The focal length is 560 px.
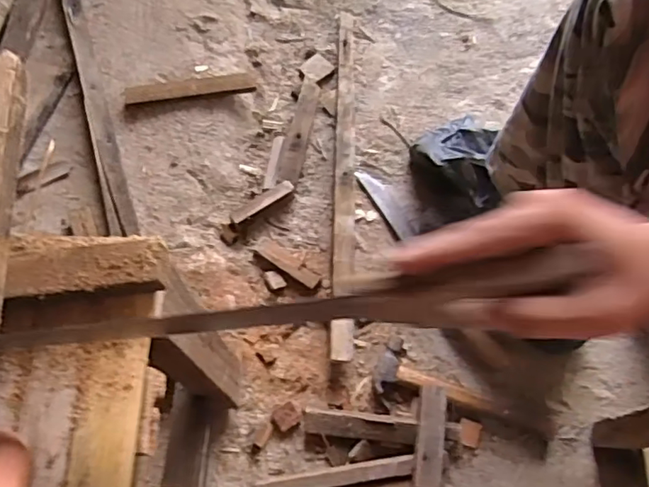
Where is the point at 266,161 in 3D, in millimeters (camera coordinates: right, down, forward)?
(-94, -133, 914)

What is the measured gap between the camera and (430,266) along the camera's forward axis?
0.268 meters

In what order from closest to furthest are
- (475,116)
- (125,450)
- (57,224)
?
(125,450) → (57,224) → (475,116)

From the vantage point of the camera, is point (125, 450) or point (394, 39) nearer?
point (125, 450)

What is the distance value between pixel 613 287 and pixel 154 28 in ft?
3.043

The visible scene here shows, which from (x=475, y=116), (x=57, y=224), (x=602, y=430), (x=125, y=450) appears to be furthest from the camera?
(x=475, y=116)

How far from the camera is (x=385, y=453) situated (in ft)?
2.410

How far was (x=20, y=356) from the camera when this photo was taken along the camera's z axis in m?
0.358

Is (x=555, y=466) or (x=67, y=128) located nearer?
(x=555, y=466)

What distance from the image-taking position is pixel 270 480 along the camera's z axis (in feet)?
2.362

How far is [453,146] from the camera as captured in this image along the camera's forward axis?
0.817 meters

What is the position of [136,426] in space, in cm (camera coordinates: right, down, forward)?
(-11.5, 11.2, 34.3)

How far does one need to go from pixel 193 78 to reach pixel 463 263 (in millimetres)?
772

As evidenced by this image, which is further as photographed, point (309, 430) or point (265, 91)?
point (265, 91)

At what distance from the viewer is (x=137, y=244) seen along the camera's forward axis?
0.363 metres

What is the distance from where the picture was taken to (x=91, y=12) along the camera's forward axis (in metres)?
0.989

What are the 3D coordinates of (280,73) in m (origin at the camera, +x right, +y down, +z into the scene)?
(-0.076, -0.297, 0.980)

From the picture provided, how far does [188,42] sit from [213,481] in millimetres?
708

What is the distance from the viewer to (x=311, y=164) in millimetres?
913

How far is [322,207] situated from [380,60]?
309 mm

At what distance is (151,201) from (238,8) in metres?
0.415

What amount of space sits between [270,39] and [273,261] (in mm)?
430

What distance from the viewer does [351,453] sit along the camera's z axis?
73.3cm
